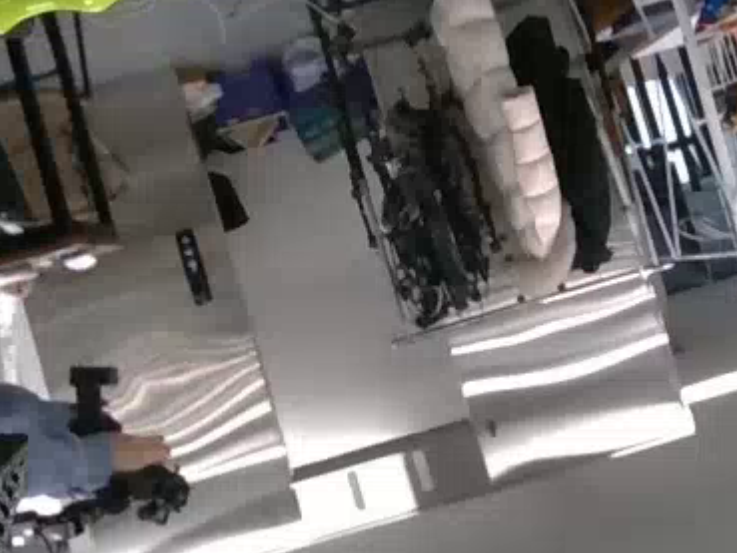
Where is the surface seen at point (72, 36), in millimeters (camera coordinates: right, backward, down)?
(-1118, -2884, -908)

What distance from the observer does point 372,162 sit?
3367 mm

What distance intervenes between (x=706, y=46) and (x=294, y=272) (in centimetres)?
388.1

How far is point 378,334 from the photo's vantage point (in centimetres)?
515.0

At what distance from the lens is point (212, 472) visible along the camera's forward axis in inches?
151.60

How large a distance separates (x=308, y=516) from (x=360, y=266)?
70.25 inches

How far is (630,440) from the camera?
383.8 cm

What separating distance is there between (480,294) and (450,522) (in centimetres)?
147.6

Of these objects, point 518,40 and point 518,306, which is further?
point 518,306

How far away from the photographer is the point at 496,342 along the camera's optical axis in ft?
12.22

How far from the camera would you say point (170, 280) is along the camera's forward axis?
3.75m

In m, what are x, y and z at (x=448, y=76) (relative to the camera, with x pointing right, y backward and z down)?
(0.347, -3.386, -0.871)

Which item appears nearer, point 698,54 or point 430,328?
point 698,54

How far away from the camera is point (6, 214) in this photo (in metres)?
2.78

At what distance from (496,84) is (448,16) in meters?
0.33

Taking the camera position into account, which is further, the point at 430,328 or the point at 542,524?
the point at 542,524

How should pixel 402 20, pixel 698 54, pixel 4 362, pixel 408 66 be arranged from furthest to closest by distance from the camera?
pixel 402 20 → pixel 408 66 → pixel 4 362 → pixel 698 54

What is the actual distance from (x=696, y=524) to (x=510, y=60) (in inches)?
85.82

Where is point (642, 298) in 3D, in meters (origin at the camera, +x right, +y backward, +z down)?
(1.278, -3.713, 0.099)

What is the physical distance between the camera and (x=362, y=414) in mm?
5197

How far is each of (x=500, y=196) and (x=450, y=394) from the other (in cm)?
209.5

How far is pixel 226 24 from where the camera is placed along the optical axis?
3402 millimetres

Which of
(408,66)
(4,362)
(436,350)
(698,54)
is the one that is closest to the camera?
(698,54)
